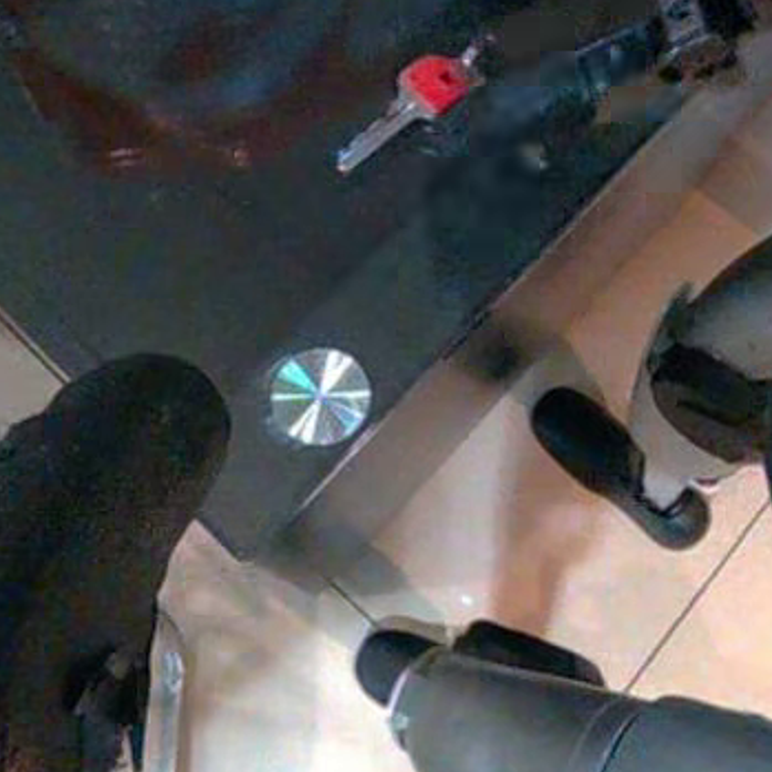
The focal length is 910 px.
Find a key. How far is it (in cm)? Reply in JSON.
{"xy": [434, 80], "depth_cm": 28.6}
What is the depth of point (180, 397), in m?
0.093
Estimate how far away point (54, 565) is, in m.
0.067
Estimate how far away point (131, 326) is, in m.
0.270
